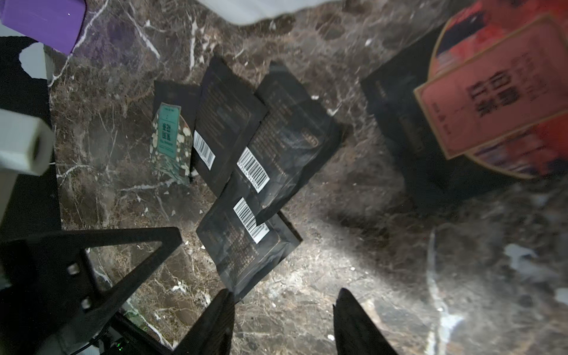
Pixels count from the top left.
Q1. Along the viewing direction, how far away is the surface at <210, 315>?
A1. 7.2 centimetres

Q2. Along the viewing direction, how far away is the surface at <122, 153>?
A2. 26.6 centimetres

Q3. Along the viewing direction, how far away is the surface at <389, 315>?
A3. 12.3 centimetres

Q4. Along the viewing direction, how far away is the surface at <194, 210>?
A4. 20.4 centimetres

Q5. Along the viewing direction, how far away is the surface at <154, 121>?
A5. 22.5 centimetres

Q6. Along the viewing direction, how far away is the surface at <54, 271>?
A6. 10.8 centimetres

